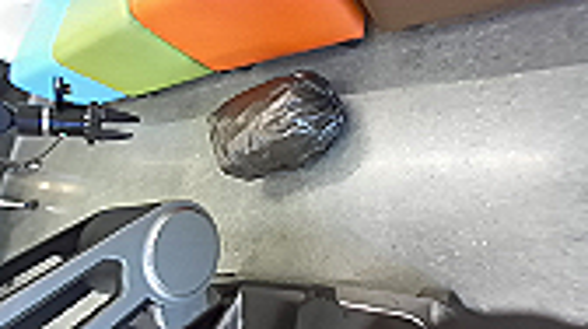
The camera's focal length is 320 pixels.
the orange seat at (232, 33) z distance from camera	90.0 cm.
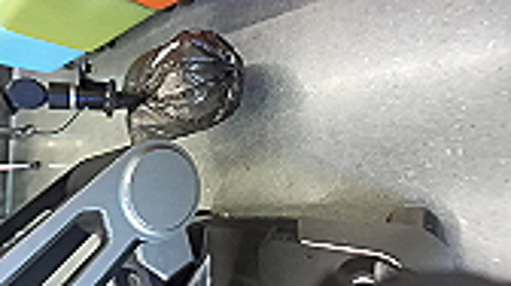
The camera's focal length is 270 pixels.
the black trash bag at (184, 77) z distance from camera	63.7 cm.
